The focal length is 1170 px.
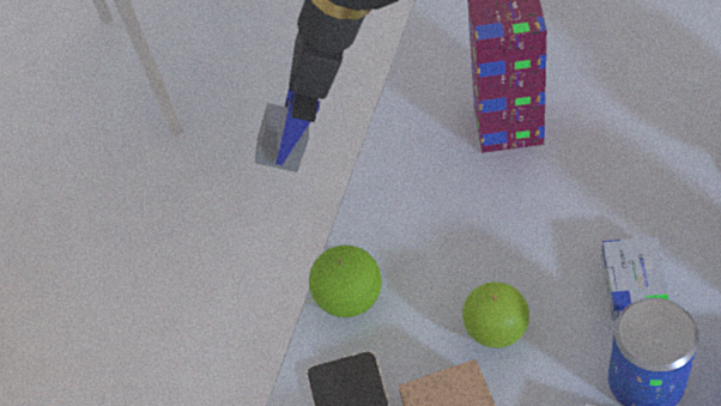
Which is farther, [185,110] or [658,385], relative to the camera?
[185,110]

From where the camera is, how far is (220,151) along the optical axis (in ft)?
7.819

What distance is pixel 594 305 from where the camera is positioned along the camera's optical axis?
1.211 metres

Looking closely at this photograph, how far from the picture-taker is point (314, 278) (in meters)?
1.200

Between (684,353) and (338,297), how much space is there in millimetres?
340

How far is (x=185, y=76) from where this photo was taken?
8.215 feet

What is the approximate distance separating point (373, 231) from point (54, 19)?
1.594m

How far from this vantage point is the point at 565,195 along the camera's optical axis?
128.7cm

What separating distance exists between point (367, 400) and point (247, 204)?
1.170m

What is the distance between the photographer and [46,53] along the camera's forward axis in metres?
2.590

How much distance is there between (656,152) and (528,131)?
0.143 m

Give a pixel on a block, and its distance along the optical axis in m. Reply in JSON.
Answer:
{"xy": [273, 140], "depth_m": 1.191}

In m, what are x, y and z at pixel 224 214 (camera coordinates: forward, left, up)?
(2.298, 0.269, -0.024)

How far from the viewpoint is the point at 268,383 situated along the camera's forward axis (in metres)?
2.090

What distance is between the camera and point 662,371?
1.054m

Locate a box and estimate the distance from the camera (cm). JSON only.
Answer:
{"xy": [632, 272], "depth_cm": 119.0}

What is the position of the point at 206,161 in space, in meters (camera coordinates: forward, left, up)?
(2.374, 0.315, 0.086)
